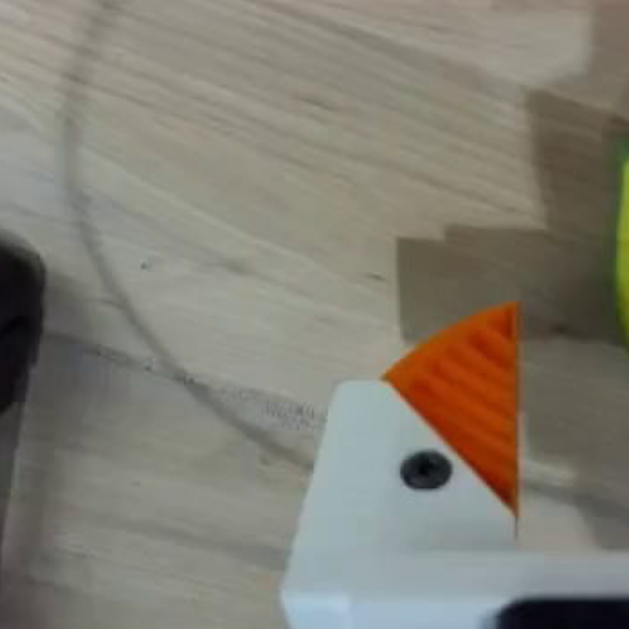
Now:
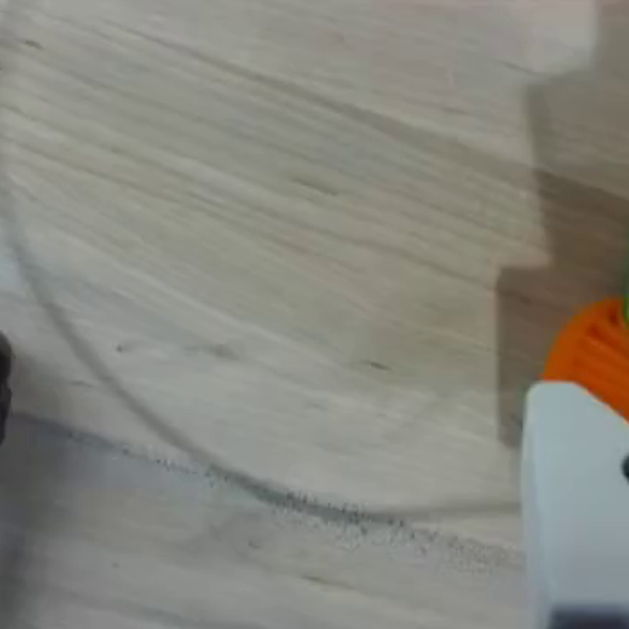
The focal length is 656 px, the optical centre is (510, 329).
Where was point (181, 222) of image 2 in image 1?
[199, 144]
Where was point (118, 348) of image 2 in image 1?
[142, 266]
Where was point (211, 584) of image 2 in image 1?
[226, 501]
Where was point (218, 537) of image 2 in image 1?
[233, 452]
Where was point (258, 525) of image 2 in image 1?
[270, 439]
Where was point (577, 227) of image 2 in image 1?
[557, 139]
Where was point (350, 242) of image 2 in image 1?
[352, 158]
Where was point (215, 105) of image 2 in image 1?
[230, 34]
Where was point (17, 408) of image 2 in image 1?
[50, 327]
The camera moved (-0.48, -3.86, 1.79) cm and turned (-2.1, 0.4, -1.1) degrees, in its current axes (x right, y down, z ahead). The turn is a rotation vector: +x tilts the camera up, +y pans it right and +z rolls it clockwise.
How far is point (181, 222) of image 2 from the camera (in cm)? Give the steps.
In image 1: (199, 144)
Lens distortion: small
Corrected for the turn = (199, 144) rotated by (2.1, -0.4, 1.1) degrees = (194, 111)
Shift in y = 111 - 222 = -111 px
Pixels from centre = 111 - 329 = -218 px
Depth = (focal length * move down - pixels from centre * move ahead) / shift = (656 * (-3.86) - (-218) * 1.79) / (-111) = (-2532.16 - (-390.22)) / (-111) = -2141.94 / (-111) = 19.3 cm
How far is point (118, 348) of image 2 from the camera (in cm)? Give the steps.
In image 1: (142, 266)
Lens distortion: small
Corrected for the turn = (142, 266) rotated by (2.1, -0.4, 1.1) degrees = (136, 234)
Shift in y = 234 - 348 = -114 px
Pixels from centre = 234 - 329 = -95 px
Depth = (focal length * move down - pixels from centre * move ahead) / shift = (656 * (-3.86) - (-95) * 1.79) / (-114) = (-2532.16 - (-170.05)) / (-114) = -2362.11 / (-114) = 20.7 cm
